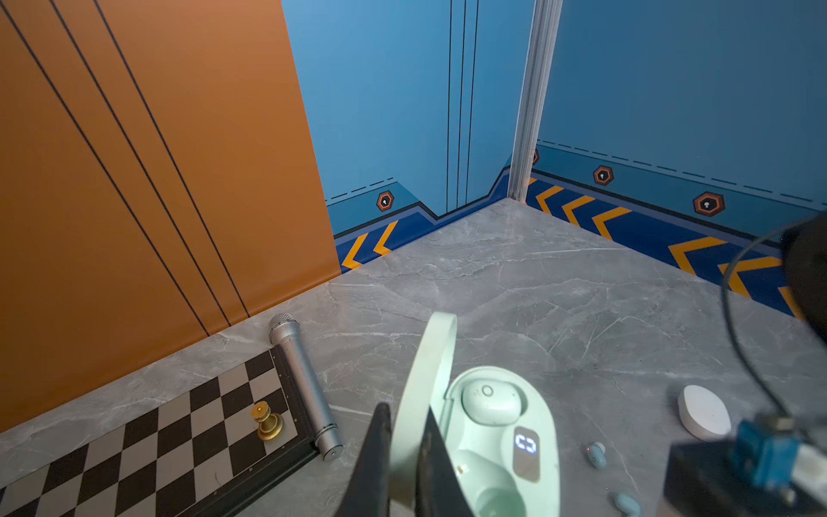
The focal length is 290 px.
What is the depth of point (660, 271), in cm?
57.6
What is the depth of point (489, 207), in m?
0.83
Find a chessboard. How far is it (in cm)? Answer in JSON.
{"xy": [156, 443], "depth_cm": 34.6}
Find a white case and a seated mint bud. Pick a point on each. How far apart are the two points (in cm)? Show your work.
White case: at (704, 412), depth ≈ 34.6 cm
Seated mint bud: at (490, 401), depth ≈ 10.5 cm
Offset in the image plane ≈ 35.4 cm
Depth offset = 34.6 − 10.5 = 24.1 cm
Total distance = √(offset in the image plane² + depth offset²) = √(35.4² + 24.1²) = 42.8 cm
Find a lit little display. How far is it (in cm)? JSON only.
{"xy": [524, 443], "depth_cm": 9.6}
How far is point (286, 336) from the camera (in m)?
0.46
